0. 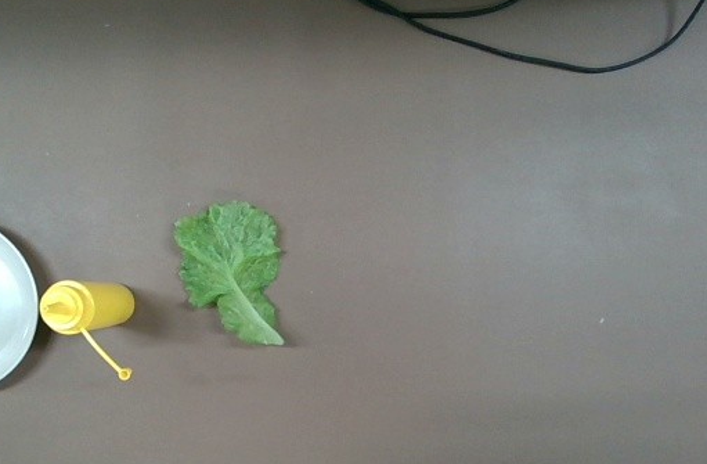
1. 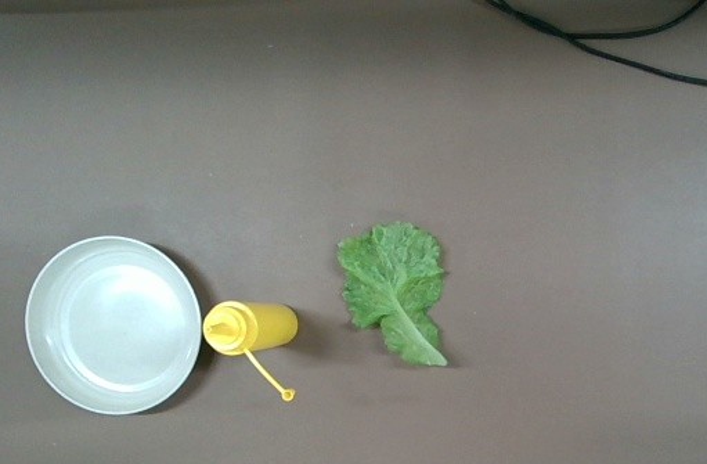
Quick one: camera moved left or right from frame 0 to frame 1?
left
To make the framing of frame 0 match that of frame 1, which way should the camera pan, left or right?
left
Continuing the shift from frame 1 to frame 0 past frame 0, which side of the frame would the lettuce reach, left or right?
left
